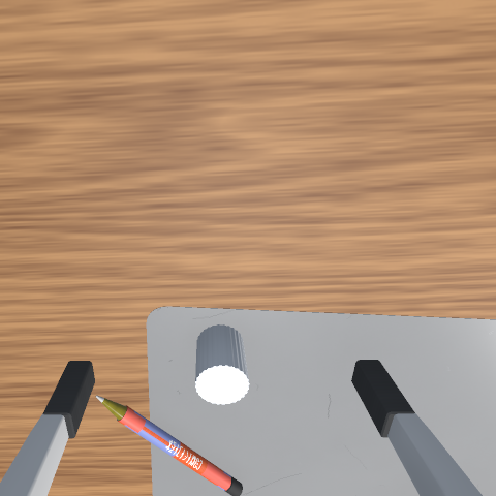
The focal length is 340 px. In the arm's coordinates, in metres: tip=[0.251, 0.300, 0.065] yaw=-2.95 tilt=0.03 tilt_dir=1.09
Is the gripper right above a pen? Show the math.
Pen: pixel (173, 446)
Spot straight below the gripper: (222, 347)
Offset right in the picture ≈ -0.024 m
Offset up in the picture ≈ -0.060 m
Picture right, in the arm's axes = (cos(yaw), sin(yaw)) = (cos(-2.95), sin(-2.95)) = (-0.982, -0.190)
Picture up, in the arm's axes = (-sin(yaw), cos(yaw)) = (0.190, -0.982)
Move = offset right * picture right + offset up * picture up = -0.024 * (-0.982, -0.190) + (-0.060) * (0.190, -0.982) = (0.012, 0.063) m
Goal = tip + move = (0.251, 0.300) + (0.012, 0.063) = (0.263, 0.363) m
Length of the move = sqrt(0.012^2 + 0.063^2) = 0.064 m
Lined up (within 0.02 m)? 0.064 >= 0.02, so no
